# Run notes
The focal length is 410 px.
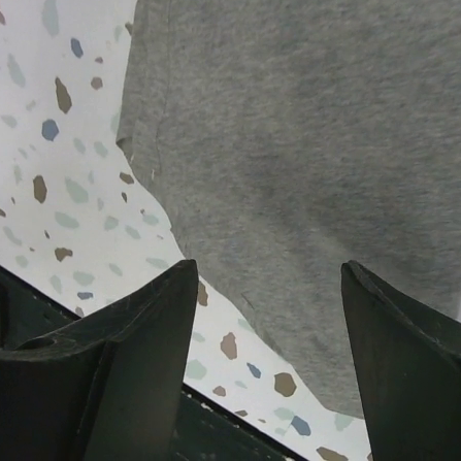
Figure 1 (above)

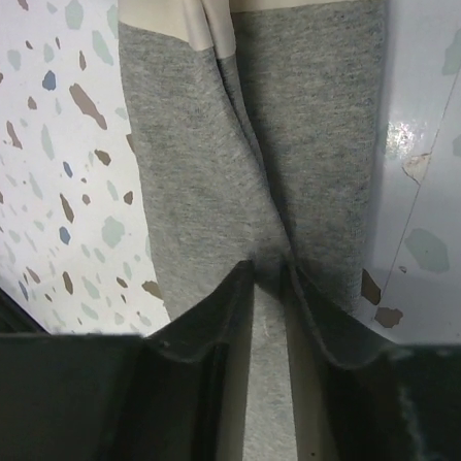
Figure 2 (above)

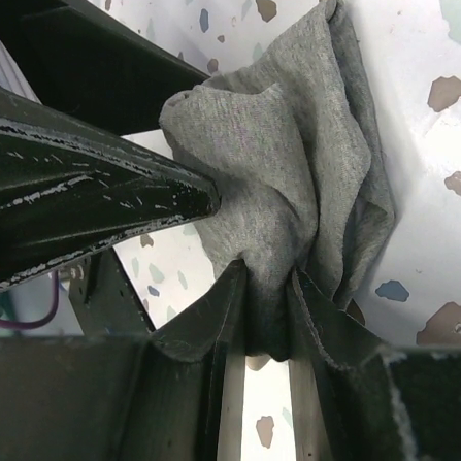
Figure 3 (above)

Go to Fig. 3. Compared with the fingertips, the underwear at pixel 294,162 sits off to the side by 9mm to the right.
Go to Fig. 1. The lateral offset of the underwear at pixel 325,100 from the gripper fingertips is 25mm to the right.
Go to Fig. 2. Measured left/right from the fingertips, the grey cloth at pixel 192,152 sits 27mm to the left.
